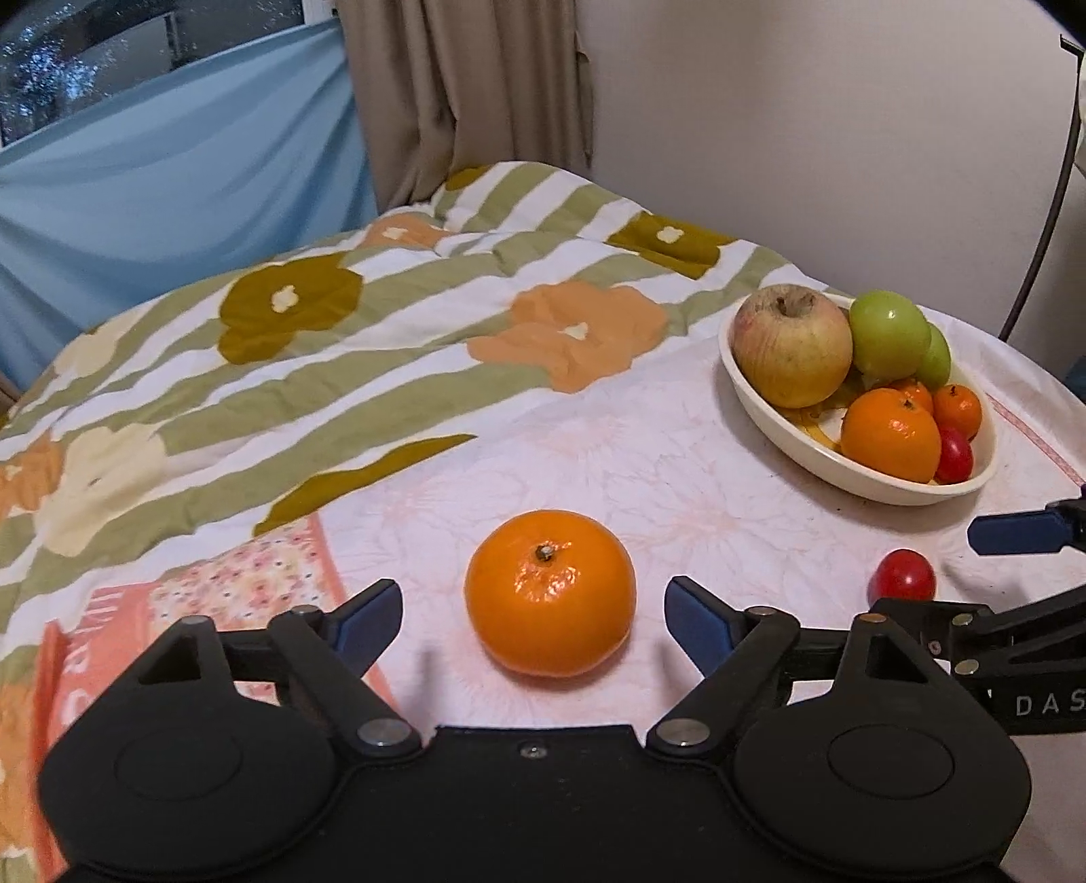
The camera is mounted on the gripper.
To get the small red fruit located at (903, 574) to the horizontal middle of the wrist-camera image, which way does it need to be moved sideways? left
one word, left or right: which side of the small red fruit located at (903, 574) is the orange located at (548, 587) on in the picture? left
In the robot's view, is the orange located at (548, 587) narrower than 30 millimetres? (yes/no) no
